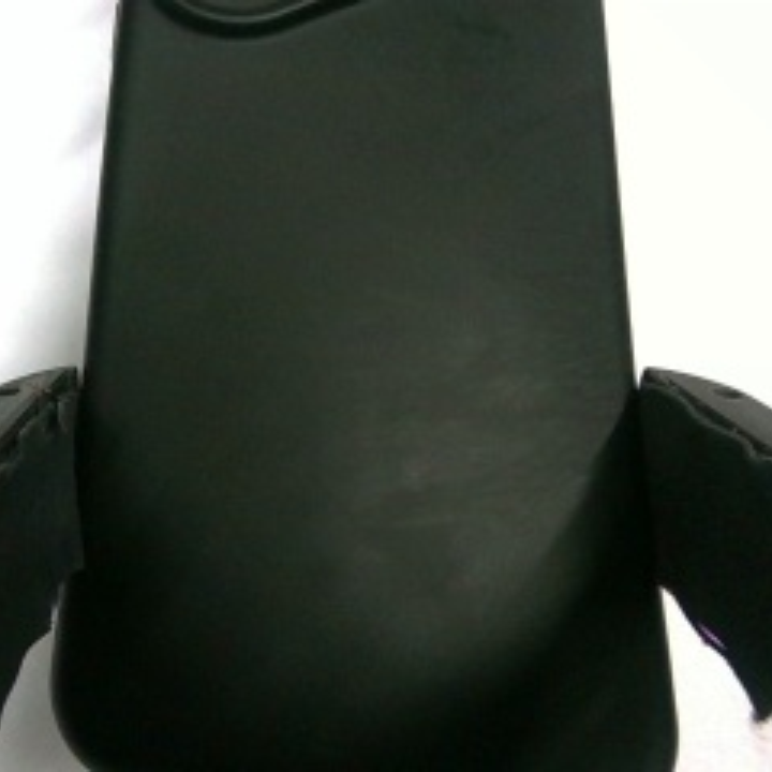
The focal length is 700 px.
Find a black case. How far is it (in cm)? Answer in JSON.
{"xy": [361, 599], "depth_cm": 8.6}
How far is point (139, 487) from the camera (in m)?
0.089
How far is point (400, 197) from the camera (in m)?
0.103
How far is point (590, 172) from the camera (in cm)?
10.3
